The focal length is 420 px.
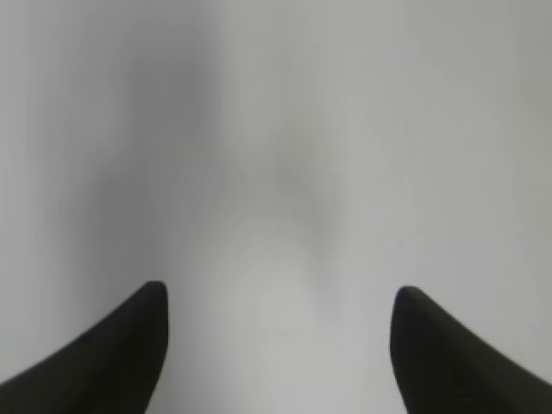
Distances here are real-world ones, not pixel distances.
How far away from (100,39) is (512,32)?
0.247 meters

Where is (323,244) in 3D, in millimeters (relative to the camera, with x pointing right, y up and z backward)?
(28, -30, -248)

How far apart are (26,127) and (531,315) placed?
12.27 inches

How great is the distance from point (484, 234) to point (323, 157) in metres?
0.106

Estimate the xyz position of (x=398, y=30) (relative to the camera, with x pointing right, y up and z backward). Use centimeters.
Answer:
(7.4, 9.8, -25.8)

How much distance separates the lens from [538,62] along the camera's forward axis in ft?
0.859

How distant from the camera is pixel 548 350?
0.251m

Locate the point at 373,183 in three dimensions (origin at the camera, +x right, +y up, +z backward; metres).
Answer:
(0.058, 0.006, -0.252)

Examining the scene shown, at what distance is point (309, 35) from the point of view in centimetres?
25.5

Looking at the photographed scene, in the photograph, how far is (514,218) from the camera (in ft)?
0.836

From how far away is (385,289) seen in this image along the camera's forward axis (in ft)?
0.816

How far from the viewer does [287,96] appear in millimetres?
253

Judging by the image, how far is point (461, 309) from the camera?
0.250 metres

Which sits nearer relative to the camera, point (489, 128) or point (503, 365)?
point (503, 365)

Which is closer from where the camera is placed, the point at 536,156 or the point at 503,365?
the point at 503,365

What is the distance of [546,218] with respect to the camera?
10.07 inches

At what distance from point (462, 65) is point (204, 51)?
15.6 cm

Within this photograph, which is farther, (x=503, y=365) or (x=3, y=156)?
(x=3, y=156)

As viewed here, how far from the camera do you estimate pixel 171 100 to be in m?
0.249

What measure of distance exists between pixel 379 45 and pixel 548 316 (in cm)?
19.0

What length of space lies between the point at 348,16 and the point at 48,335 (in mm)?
252
